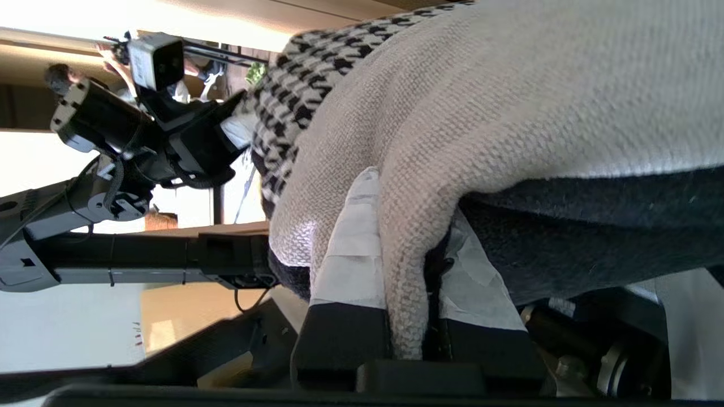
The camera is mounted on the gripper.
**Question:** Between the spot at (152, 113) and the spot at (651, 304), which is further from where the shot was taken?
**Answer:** The spot at (651, 304)

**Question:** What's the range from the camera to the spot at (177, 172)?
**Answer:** 388 mm

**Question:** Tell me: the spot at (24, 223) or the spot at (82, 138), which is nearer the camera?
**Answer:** The spot at (82, 138)

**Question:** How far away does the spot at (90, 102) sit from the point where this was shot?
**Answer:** 355 mm

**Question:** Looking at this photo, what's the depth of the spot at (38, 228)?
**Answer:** 453 mm

